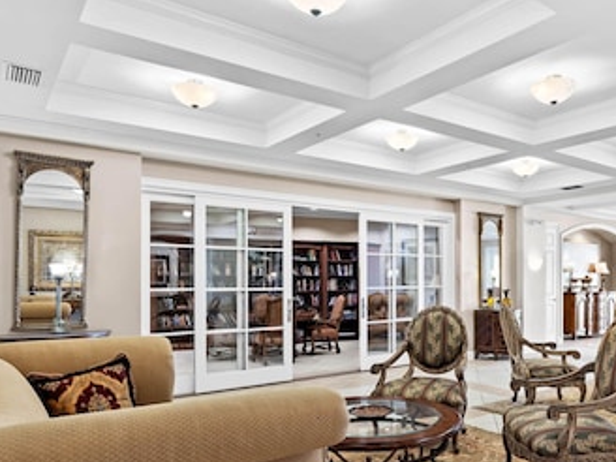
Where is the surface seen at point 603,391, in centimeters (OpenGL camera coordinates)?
(166, -90, -275)

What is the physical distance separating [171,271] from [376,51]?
324 cm

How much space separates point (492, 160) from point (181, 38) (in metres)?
3.70

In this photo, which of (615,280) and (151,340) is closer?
(151,340)

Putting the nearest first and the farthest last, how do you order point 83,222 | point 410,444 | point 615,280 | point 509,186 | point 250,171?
point 410,444
point 83,222
point 250,171
point 509,186
point 615,280

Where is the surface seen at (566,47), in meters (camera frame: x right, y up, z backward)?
(1.77, 1.26, -3.56)

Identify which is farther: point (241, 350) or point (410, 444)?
point (241, 350)

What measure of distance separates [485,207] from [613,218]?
14.4ft

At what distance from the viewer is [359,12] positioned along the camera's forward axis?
10.8 ft

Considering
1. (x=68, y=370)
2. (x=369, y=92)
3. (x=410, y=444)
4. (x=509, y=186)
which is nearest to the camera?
(x=410, y=444)

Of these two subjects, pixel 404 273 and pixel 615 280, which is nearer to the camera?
pixel 404 273

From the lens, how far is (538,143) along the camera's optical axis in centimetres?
510

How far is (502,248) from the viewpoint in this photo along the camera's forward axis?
8227 millimetres

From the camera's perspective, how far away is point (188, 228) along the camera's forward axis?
6.02m

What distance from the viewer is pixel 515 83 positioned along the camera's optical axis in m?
4.22

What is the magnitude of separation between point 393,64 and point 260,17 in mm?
954

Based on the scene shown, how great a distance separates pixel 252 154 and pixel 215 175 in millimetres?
535

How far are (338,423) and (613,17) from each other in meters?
2.51

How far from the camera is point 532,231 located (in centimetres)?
837

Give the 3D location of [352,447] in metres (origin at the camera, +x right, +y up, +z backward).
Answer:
(0.20, -0.97, -2.36)

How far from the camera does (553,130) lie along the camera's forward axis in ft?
16.3

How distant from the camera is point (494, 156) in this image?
18.9ft

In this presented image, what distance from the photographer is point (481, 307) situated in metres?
7.94
